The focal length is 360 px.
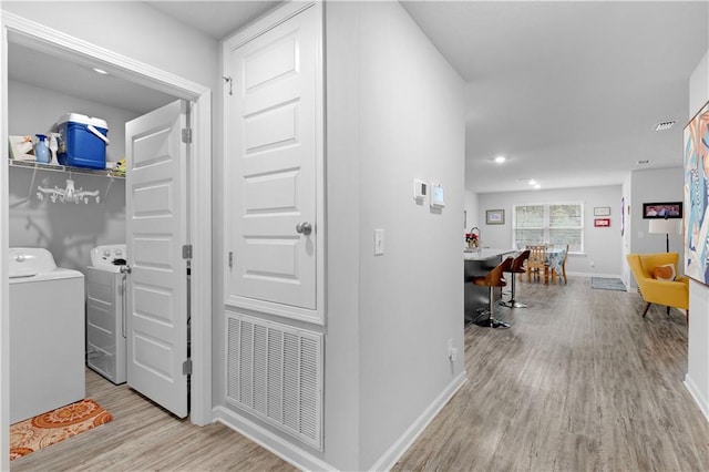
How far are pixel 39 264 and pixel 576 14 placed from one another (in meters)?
4.12

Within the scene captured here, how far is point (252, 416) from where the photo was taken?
2.12m

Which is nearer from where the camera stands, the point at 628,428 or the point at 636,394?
the point at 628,428

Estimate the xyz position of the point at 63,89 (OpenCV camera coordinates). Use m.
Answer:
(-2.50, -1.26, 3.08)

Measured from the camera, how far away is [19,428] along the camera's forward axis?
2.23 metres

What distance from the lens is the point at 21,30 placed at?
152 cm

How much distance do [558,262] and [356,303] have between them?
8.54 meters

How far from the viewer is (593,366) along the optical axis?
3244mm

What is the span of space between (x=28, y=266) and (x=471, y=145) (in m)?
5.08

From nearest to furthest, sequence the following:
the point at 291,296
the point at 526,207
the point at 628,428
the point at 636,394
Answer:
the point at 291,296, the point at 628,428, the point at 636,394, the point at 526,207

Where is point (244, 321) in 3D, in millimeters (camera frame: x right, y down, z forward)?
(-659, 514, 2143)

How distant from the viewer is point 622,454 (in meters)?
1.97

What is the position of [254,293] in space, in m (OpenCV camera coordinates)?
(-0.58, 0.33, 2.09)

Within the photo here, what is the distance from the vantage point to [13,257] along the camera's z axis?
268 centimetres

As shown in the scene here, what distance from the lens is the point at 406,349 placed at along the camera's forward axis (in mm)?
2033

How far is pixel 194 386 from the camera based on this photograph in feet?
7.35

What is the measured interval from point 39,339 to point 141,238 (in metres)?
0.89

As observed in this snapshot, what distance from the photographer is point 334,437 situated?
1.74 m

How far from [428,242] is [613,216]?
9.39 m

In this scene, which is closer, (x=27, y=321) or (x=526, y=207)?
(x=27, y=321)

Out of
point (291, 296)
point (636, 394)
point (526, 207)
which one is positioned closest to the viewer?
point (291, 296)

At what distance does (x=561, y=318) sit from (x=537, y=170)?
329cm
